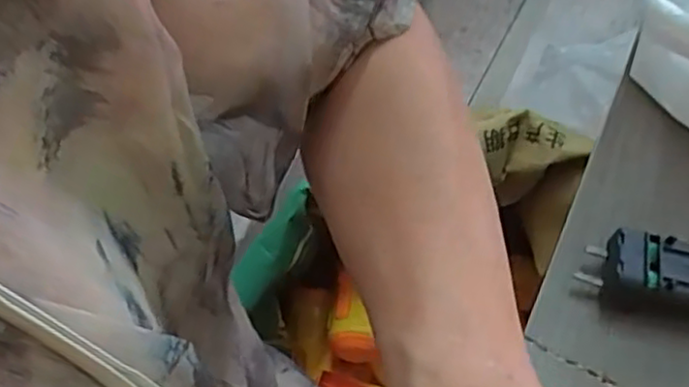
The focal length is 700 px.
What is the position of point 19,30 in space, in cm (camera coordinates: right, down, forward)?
(-9.0, -4.5, 19.5)

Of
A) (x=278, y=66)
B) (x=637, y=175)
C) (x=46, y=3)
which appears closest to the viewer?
(x=46, y=3)

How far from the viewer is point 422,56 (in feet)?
0.893

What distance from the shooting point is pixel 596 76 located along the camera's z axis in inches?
39.99

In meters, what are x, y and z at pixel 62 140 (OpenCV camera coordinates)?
(-0.088, -0.016, 0.218)

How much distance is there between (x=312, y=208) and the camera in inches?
22.46

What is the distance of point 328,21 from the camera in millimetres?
260

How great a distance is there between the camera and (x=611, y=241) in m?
0.324

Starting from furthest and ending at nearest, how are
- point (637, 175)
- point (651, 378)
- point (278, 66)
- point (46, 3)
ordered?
point (637, 175), point (651, 378), point (278, 66), point (46, 3)

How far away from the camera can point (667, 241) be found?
0.315 metres

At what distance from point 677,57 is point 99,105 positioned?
0.967ft

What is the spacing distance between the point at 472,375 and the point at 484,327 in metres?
0.019

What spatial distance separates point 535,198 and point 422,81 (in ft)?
1.189

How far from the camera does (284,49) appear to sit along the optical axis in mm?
243

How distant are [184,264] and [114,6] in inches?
4.77

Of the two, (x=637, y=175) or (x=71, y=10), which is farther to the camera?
(x=637, y=175)

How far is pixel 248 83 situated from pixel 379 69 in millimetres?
53

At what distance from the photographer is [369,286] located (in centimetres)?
25.7

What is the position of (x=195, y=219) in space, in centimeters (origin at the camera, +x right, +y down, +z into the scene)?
(-5.9, 1.0, 27.3)

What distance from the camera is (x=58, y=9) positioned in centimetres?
19.6

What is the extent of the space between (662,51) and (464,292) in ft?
0.716

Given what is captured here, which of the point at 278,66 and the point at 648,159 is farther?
the point at 648,159

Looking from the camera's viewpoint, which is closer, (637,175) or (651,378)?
(651,378)
